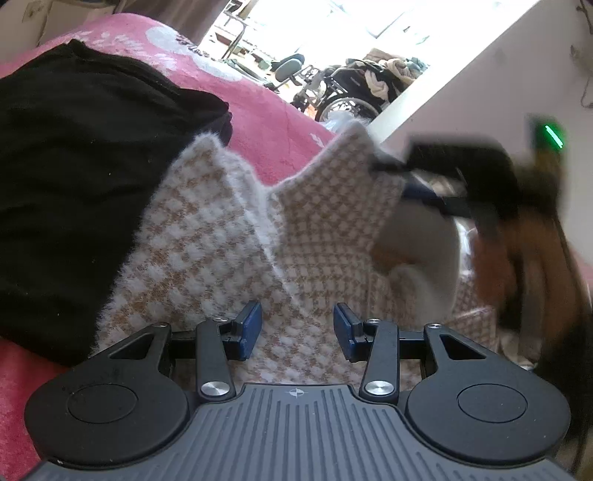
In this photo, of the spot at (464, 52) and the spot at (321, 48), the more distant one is the spot at (321, 48).
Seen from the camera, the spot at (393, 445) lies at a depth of 4.3 centimetres.
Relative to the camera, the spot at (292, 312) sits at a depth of 14.9 centimetres.
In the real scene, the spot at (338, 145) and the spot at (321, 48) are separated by 270.8 centimetres, point to point.
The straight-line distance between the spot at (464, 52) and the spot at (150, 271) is 184.6 centimetres.
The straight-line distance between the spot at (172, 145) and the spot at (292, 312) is 13.2 centimetres.
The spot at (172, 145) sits 16.3 centimetres from the camera.
